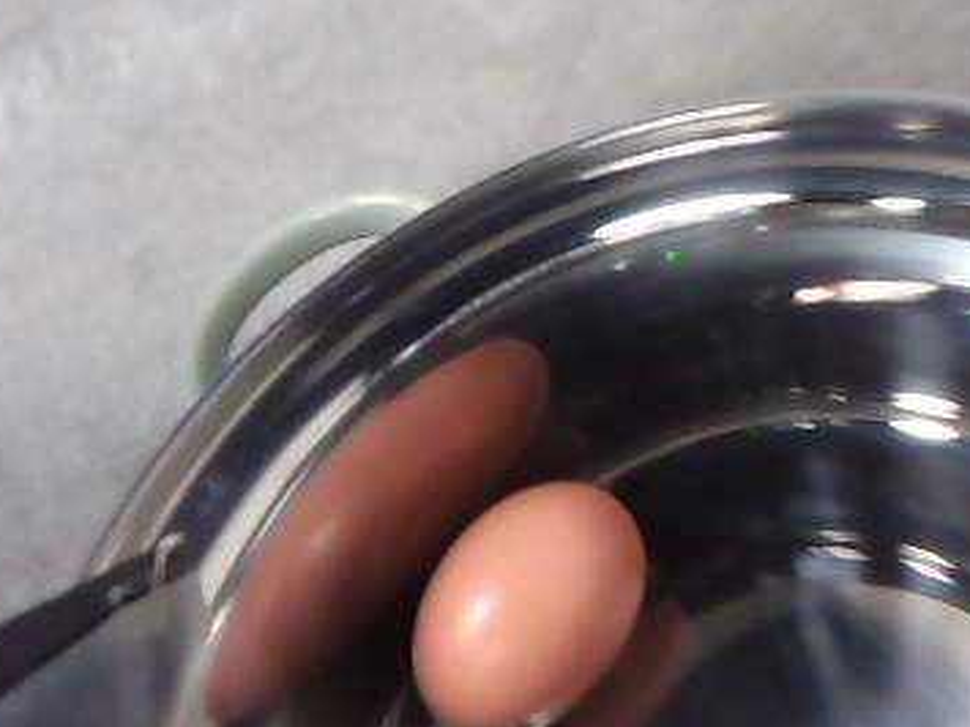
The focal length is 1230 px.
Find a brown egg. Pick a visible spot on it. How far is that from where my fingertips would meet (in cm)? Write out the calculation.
Where the fingertips would meet: pixel (635, 572), depth ≈ 13.4 cm
Brown egg: pixel (531, 605), depth ≈ 23.4 cm
Ahead = object depth − fingertip depth = 23.4 − 13.4 = 10.0 cm
Right of the fingertips ≈ -2.0 cm
Down from the fingertips ≈ 2.6 cm
Total distance = √(ahead² + right² + down²) = √(10.0² + (-2.0)² + 2.6²) = 10.5 cm
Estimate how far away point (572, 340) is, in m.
0.246
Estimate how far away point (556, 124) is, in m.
0.438
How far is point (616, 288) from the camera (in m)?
0.240
